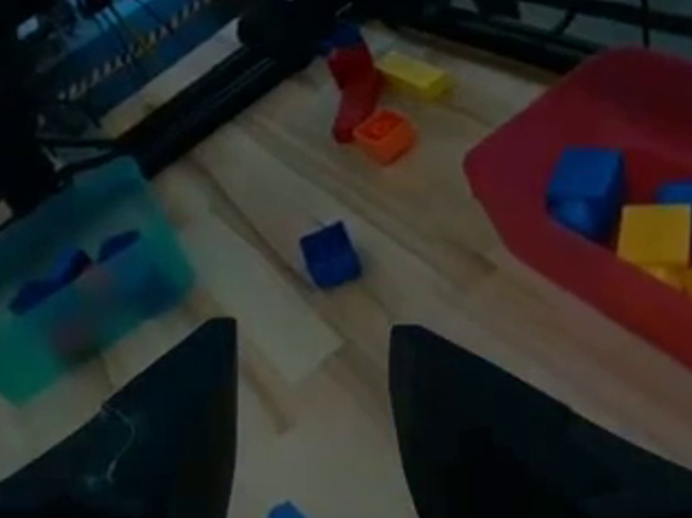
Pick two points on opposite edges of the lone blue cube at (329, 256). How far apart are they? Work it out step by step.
Real size ≈ 4.1 cm
Endpoints: (317, 229), (342, 285)
Size in pixels = √((342 - 317)² + (285 - 229)²) = 61 px
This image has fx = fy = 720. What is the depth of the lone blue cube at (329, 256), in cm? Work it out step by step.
Distance = focal length · real size / size in pixels = 720 · 4.1 / 61 = 48.4 cm
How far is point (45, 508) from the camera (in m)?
0.035
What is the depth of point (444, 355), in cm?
9.0
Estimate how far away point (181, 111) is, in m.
0.707
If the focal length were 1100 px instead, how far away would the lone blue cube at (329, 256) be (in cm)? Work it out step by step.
Distance = focal length · real size / size in pixels = 1100 · 4.1 / 61 = 73.9 cm
